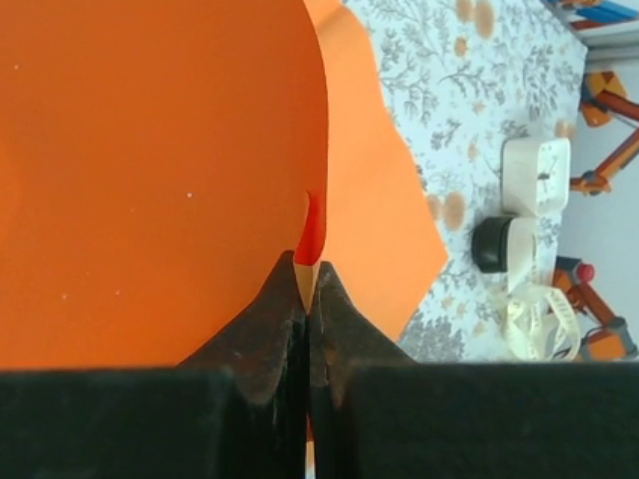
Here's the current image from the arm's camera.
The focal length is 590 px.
Which is closest to the camera between the spot at pixel (x=440, y=88) and the spot at pixel (x=148, y=46)? Answer in JSON.
=> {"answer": "spot at pixel (x=148, y=46)"}
How much is the distance from the spot at pixel (x=426, y=278) to the spot at pixel (x=148, y=46) (meters)? Answer in JSON.
=> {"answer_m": 0.410}
camera to the spot at pixel (x=426, y=278) distance pls
Report lengths in meters. Answer in JSON.
=> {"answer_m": 0.574}
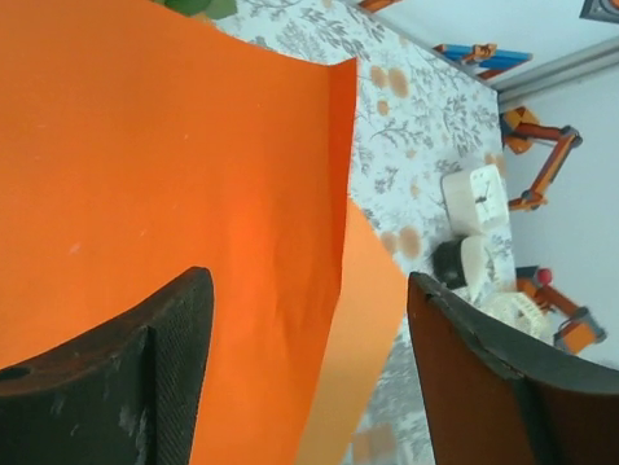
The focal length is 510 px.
Which is closest to the camera between the spot at pixel (x=7, y=36) and the spot at pixel (x=359, y=241)? Answer in JSON.
=> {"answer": "spot at pixel (x=7, y=36)"}
How much is the distance from the spot at pixel (x=383, y=112) to the spot at pixel (x=578, y=333) (meters)? Answer in JSON.
=> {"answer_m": 0.453}
camera to the spot at pixel (x=514, y=143) distance pls
Report lengths in meters. Answer in JSON.
=> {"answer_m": 0.858}
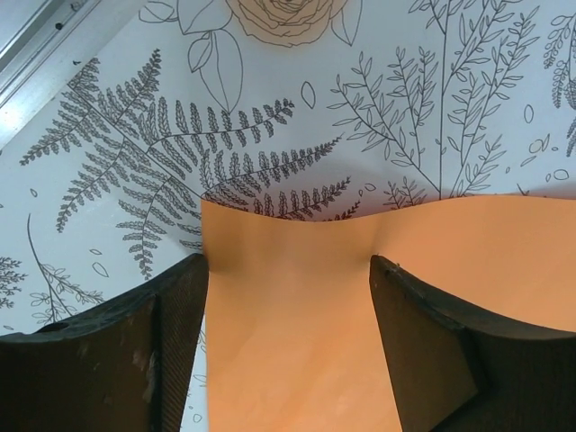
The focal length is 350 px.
Which is closest to the camera between the spot at pixel (x=275, y=409) and the spot at pixel (x=420, y=327)? Answer in JSON.
=> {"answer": "spot at pixel (x=420, y=327)"}
How much is the distance from the spot at pixel (x=377, y=394) to the spot at pixel (x=426, y=317) (meters)? Answer in JSON.
=> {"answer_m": 0.154}
camera to the spot at pixel (x=426, y=317) distance pls
Report lengths in meters. Answer in JSON.
=> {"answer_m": 0.086}
